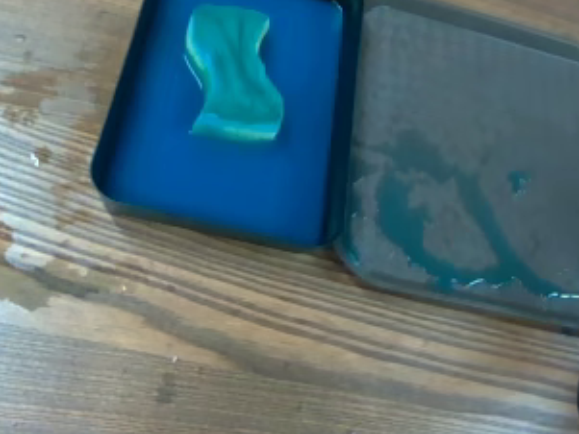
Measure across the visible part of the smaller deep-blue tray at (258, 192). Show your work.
Real span: about 18.9 cm
Edge pixels: (125, 61), (350, 113)
Span in the image = sqrt((350 - 125)^2 + (113 - 61)^2) = 231 px
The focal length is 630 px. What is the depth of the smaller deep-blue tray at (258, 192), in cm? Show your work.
Distance = focal length * real span / span in the image = 630 * 18.9 / 231 = 51.5 cm
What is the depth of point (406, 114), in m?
0.561
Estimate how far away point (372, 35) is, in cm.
59.2
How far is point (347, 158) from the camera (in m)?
0.505
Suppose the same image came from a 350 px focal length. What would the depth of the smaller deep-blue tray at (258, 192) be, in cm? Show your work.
Distance = focal length * real span / span in the image = 350 * 18.9 / 231 = 28.6 cm
